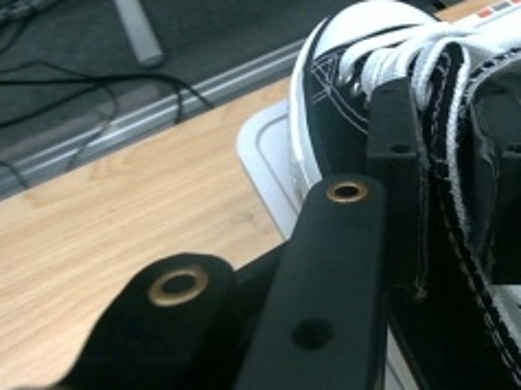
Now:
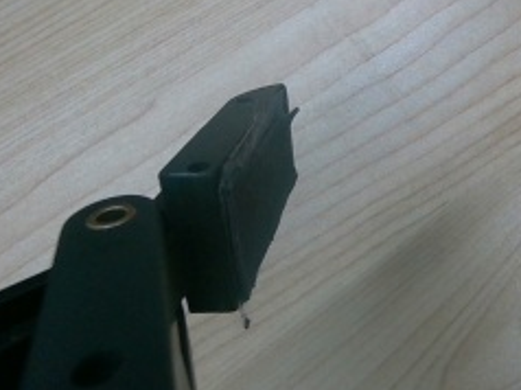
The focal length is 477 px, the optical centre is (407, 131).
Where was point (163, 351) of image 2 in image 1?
on the gripper
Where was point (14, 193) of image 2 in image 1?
out of view
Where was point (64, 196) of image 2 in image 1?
out of view
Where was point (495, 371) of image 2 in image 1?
out of view
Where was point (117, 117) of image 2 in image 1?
out of view
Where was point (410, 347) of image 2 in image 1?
out of view
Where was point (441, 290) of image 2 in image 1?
out of view
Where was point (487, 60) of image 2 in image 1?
out of view
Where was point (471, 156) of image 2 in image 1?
out of view
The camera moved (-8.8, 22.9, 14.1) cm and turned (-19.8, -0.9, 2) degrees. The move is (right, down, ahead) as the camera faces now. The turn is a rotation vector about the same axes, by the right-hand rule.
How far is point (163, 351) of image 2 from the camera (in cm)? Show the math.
Match in image 1: it moves with the camera, so can't triangulate
Estimated depth ≈ 5.1 cm
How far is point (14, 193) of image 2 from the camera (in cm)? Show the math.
Match in image 1: out of view, so can't triangulate
Estimated depth ≈ 15.3 cm
